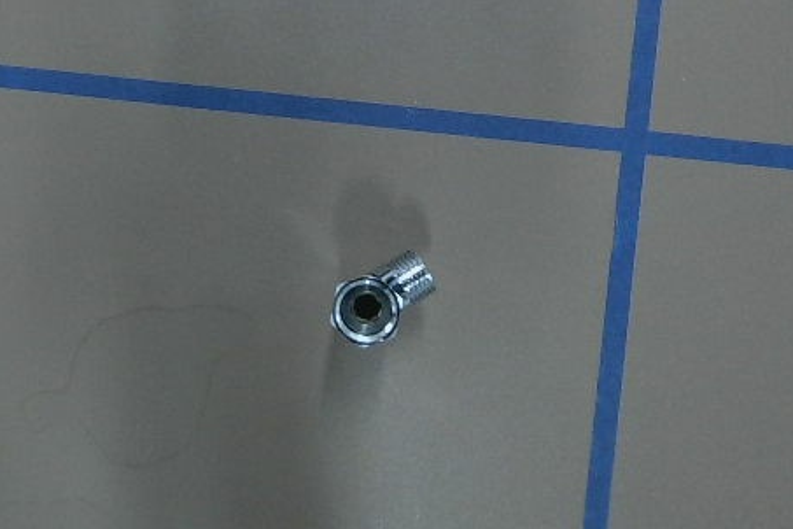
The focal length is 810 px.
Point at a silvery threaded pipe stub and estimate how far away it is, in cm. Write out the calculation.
Location: (368, 305)
Opposite edges: (370, 274), (396, 328)
Apparent size = sqrt((396 - 370)^2 + (328 - 274)^2) = 60 px
Physical size: about 2.1 cm
Distance from the camera = focal length * physical size / apparent size = 810 * 2.1 / 60 = 28.4 cm
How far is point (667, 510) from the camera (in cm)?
33.6
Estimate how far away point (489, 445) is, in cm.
34.0
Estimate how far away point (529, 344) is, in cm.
34.0
